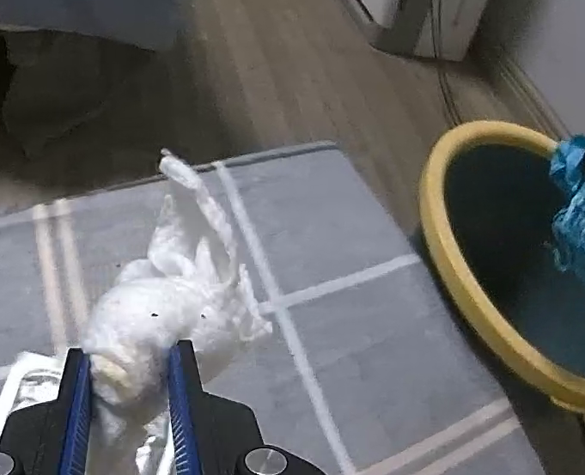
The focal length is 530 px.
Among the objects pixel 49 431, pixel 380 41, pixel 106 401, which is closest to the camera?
pixel 49 431

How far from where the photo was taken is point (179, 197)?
0.489 feet

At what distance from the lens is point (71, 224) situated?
317 mm

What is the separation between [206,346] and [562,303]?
49.9 cm

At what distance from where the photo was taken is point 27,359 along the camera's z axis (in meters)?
0.257

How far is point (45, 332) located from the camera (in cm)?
27.1

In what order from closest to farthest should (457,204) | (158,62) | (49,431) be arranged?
(49,431) → (457,204) → (158,62)

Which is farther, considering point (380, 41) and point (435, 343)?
point (380, 41)

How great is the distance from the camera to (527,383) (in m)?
0.311

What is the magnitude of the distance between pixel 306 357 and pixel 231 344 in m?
0.182

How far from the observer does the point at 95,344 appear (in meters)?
0.112

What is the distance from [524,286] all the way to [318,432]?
37.0 cm

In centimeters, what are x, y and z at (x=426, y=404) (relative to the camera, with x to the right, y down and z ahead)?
(8.6, 9.9, 30.7)

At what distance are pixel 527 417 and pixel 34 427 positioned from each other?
341mm

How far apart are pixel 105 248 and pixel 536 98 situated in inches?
36.29

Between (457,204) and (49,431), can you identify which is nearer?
(49,431)

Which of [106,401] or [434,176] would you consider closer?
[106,401]

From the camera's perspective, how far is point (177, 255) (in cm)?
14.2

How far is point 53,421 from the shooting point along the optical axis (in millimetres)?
78

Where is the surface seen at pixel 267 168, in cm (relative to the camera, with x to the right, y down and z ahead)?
(-1.8, -5.0, 38.9)

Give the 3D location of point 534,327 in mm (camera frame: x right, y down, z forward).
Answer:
(278, 96, 543)

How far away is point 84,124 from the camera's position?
27.28 inches

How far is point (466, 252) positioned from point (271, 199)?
11.01 inches
